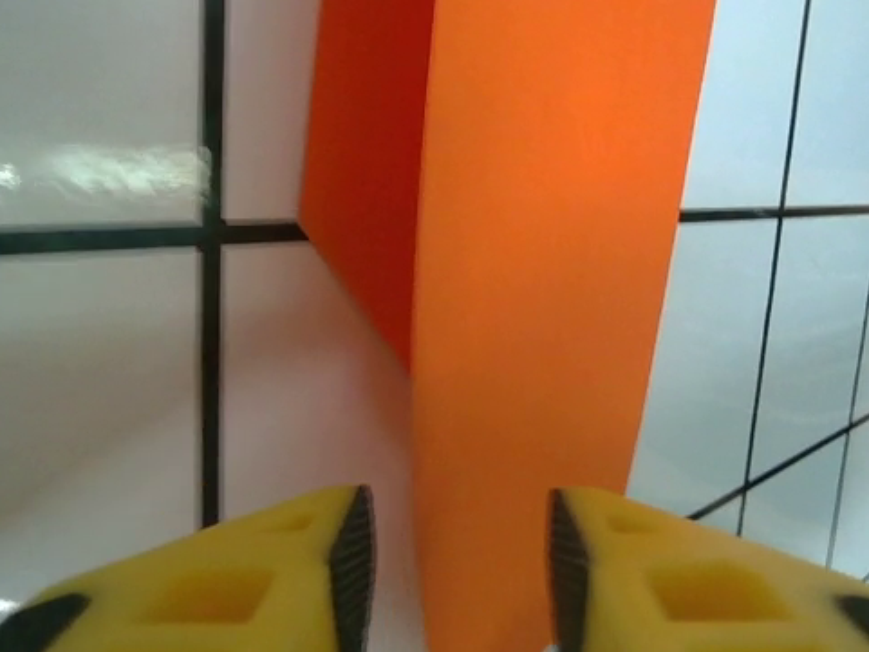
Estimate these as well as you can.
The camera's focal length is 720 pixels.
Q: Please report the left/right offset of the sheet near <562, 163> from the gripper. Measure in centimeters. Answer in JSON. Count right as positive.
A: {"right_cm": 2.1}
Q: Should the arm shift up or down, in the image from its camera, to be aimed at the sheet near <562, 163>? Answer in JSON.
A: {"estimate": "up"}
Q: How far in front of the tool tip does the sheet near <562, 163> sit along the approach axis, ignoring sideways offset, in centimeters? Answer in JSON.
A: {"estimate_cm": 7.0}
